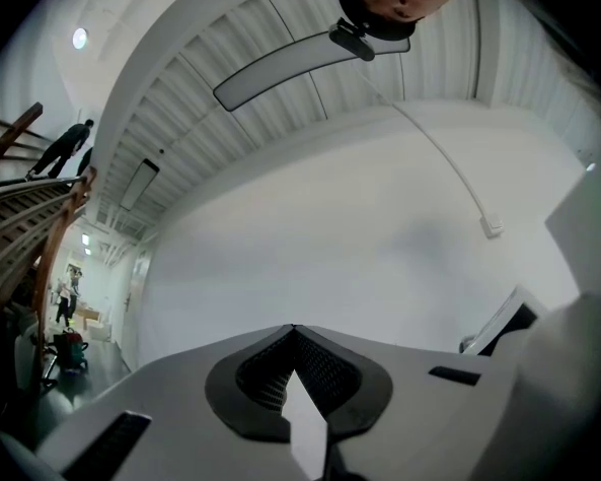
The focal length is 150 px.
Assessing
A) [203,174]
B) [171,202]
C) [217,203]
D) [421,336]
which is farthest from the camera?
[171,202]

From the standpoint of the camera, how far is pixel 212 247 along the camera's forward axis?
989 mm

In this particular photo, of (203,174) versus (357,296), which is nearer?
(357,296)

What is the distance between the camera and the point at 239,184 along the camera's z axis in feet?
3.860

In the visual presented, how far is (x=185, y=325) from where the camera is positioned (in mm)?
810

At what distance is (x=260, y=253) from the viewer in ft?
2.576

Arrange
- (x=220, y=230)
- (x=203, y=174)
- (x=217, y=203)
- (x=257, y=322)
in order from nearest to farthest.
(x=257, y=322), (x=220, y=230), (x=217, y=203), (x=203, y=174)

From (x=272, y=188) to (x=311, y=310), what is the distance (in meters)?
0.773

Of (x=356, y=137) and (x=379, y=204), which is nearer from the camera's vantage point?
(x=379, y=204)

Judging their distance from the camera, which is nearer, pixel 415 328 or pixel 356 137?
pixel 415 328

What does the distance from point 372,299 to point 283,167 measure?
38.05 inches

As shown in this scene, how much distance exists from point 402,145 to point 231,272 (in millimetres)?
1221

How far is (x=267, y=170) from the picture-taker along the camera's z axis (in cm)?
108.8

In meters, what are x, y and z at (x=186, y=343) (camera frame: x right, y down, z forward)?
(-0.758, 0.686, 0.746)

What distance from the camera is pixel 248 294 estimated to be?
71.1cm

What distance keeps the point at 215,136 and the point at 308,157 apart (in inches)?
38.18

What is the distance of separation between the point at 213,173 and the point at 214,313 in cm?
152.8

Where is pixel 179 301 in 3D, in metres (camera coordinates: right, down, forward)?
(-0.919, 0.462, 0.923)

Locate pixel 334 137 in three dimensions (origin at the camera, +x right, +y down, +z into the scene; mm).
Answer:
(244, -719, 955)

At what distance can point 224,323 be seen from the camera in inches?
27.52

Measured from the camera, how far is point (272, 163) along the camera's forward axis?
1103 millimetres

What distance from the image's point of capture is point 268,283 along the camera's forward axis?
0.694 meters

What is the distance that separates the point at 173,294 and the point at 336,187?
4.751 feet
